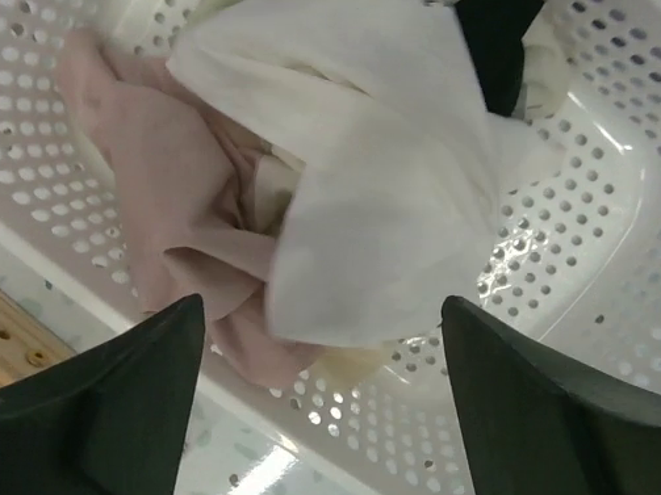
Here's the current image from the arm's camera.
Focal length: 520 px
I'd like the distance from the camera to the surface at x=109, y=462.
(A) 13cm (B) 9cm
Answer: B
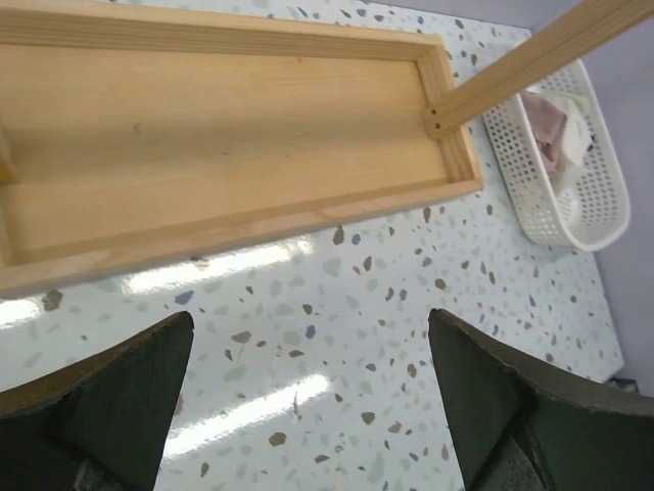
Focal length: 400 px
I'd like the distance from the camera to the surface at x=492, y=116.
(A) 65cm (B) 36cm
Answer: A
